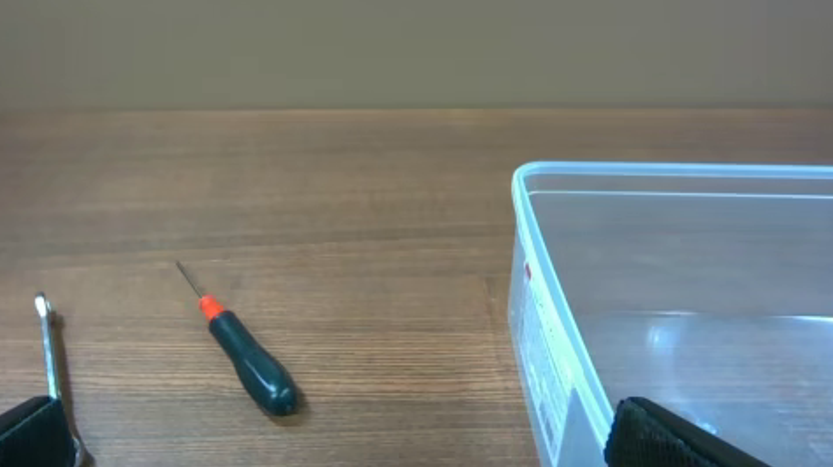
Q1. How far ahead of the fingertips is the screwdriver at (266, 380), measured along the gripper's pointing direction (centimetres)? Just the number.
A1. 15.6

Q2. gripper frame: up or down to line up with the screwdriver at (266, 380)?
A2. down

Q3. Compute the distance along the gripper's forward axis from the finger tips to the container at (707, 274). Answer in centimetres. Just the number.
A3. 21.1

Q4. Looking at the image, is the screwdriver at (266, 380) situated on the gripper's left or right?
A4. left

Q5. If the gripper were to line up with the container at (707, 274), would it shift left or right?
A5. right

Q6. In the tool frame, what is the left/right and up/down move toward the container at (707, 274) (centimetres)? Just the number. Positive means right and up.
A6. [21.1, -9.9]

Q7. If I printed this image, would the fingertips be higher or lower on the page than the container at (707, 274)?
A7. lower

